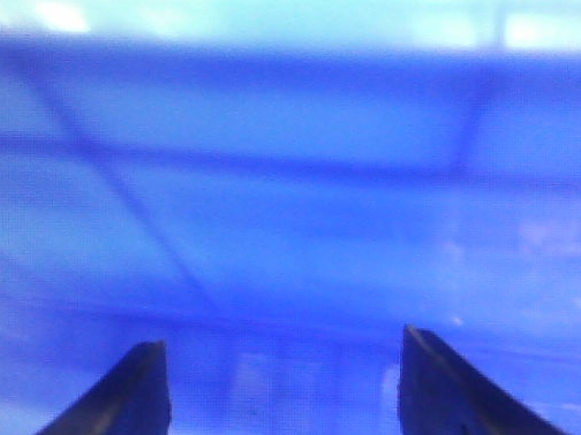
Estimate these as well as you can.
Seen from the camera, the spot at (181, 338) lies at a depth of 22.4 cm.
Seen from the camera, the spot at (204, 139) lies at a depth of 10.4 cm.
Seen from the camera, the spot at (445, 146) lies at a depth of 9.7 cm.
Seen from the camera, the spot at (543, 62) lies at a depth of 7.8 cm.
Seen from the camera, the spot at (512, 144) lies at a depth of 9.4 cm.
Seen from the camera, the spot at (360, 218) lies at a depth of 12.4 cm.
